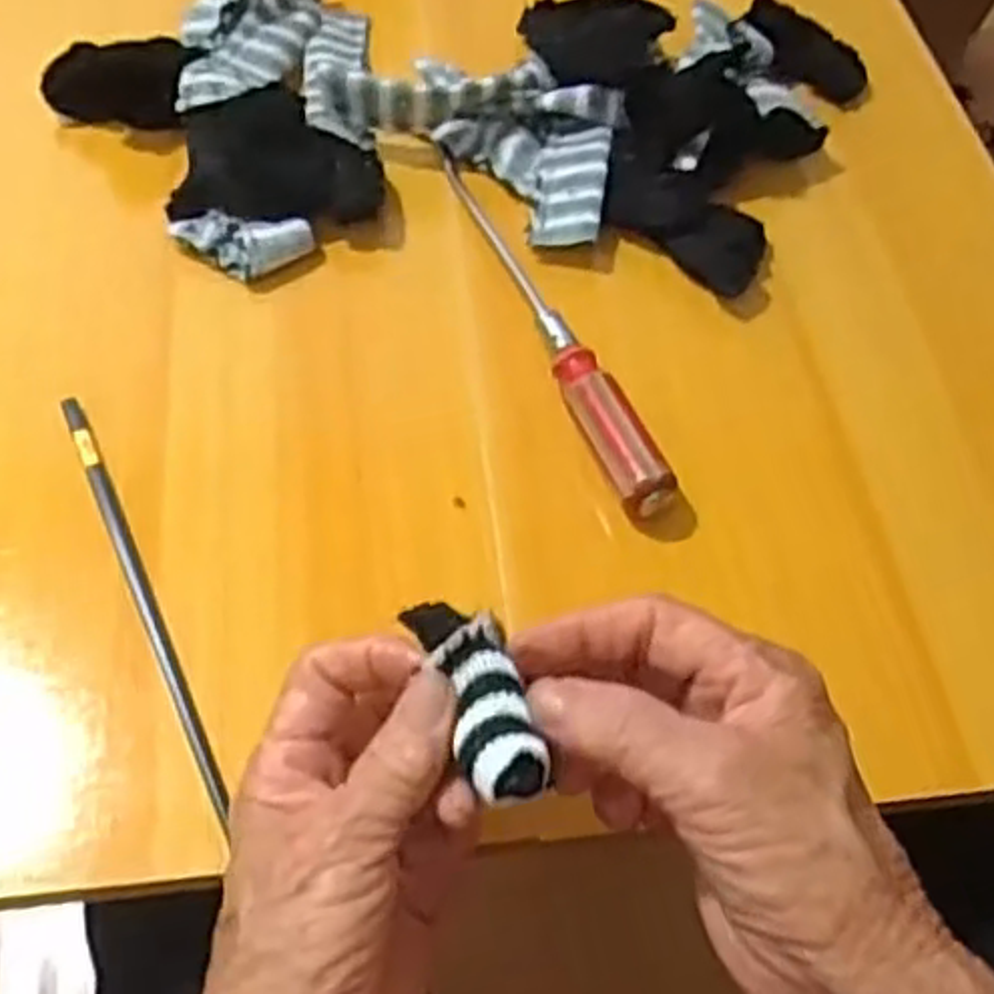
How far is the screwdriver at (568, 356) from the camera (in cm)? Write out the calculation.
Opposite edges: (445, 155), (653, 518)
Real size across the view ≈ 19.0 cm
Size in pixels = √((653 - 445)² + (518 - 155)²) = 418 px
Focal length ≈ 1140 px
Distance = focal length · real size / size in pixels = 1140 · 19.0 / 418 = 51.8 cm
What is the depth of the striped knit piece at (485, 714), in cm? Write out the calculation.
Opposite edges: (438, 602), (521, 801)
Real size across the view ≈ 6.2 cm
Size in pixels = √((521 - 438)² + (801 - 602)²) = 216 px
Distance = focal length · real size / size in pixels = 1140 · 6.2 / 216 = 32.7 cm
